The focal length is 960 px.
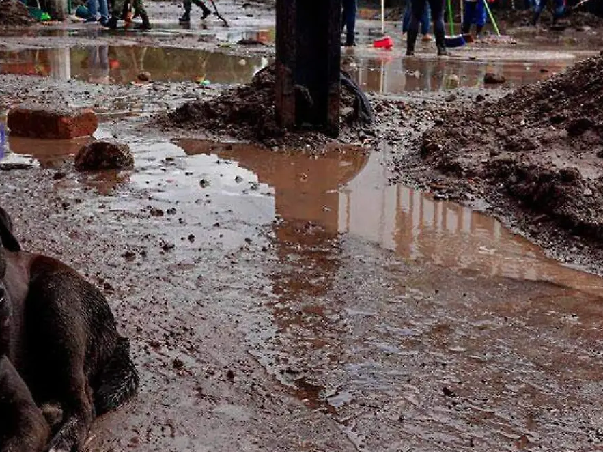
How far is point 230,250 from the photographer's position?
4.91 meters

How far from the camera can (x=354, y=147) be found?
7666mm

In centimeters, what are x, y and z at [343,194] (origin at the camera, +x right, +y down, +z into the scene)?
(28, -20, 622)

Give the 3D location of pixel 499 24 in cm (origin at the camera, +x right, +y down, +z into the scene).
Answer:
(579, -589, 2758)

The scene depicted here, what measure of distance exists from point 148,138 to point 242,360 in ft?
14.7

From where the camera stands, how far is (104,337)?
3195 mm

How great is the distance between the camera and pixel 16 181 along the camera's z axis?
6.21 meters

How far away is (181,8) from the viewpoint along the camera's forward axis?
35.0 meters

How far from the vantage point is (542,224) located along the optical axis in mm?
5589

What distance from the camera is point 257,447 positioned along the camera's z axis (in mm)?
2918

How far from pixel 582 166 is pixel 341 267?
232 cm

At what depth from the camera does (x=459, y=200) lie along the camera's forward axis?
6.19m

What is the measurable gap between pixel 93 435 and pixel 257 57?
1248 cm

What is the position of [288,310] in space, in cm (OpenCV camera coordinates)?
(-5, 36, 413)

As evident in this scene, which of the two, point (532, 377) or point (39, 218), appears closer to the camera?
point (532, 377)

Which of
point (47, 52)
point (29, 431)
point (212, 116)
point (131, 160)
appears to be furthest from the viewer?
point (47, 52)

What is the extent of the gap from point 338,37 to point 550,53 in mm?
11404

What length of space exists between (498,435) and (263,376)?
0.87 m

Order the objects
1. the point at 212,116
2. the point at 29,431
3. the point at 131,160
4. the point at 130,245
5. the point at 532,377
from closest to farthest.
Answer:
the point at 29,431 → the point at 532,377 → the point at 130,245 → the point at 131,160 → the point at 212,116

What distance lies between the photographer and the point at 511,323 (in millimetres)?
4016

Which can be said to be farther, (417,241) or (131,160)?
(131,160)

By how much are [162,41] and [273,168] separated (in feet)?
39.4

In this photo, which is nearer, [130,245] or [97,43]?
[130,245]
